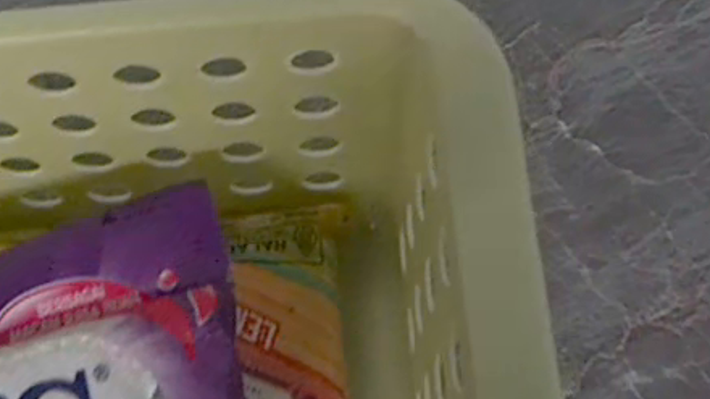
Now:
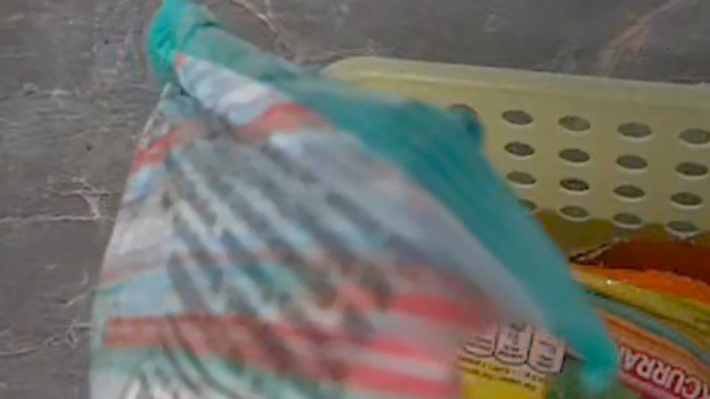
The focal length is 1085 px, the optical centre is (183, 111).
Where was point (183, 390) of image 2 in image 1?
moved
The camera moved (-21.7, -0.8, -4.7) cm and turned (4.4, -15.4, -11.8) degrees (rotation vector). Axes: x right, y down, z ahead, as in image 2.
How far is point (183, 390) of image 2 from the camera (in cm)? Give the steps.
Same point in image 1: it moved, so can't triangulate
Depth by eye ≈ 7.5 cm
